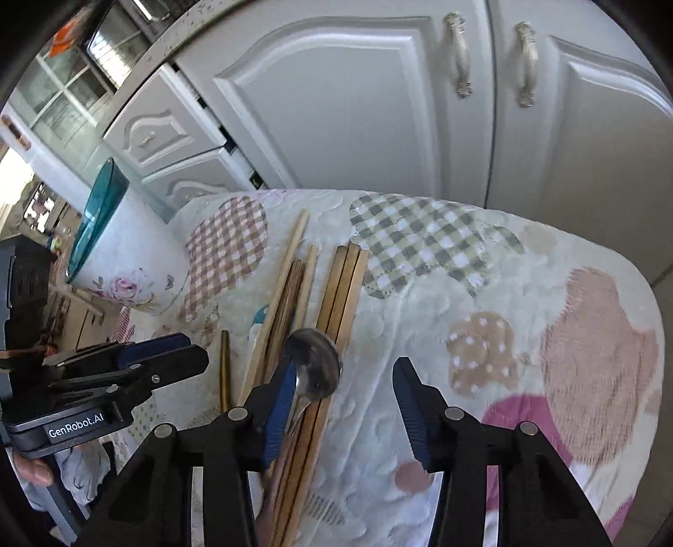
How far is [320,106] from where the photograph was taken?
28.9 centimetres

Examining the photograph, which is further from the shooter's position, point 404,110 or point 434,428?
point 404,110

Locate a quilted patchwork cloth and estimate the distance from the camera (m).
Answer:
(483,303), 0.140 m

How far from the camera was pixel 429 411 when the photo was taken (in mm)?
78

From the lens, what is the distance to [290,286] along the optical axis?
0.608 ft

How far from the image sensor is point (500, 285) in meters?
0.140

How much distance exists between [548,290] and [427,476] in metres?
0.135

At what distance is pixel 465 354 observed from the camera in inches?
5.25

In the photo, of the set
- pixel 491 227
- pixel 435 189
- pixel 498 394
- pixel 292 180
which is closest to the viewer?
pixel 498 394

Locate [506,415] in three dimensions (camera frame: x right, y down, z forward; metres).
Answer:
(0.092, 0.064, 0.111)

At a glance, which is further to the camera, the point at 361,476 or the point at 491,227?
the point at 491,227

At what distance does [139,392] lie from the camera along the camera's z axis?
98 mm

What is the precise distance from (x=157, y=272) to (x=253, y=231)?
10.5cm

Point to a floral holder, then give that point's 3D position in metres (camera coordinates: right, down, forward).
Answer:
(125, 261), at (-0.186, -0.033, 0.167)

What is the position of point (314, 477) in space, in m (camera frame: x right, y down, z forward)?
(-0.015, 0.107, 0.129)

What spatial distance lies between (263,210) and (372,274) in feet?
0.441

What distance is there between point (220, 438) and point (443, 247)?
16.3 cm

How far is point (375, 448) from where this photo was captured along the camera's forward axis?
5.03 inches

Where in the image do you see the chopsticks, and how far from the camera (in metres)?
(340, 290), 0.172 metres

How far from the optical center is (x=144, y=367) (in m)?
0.107
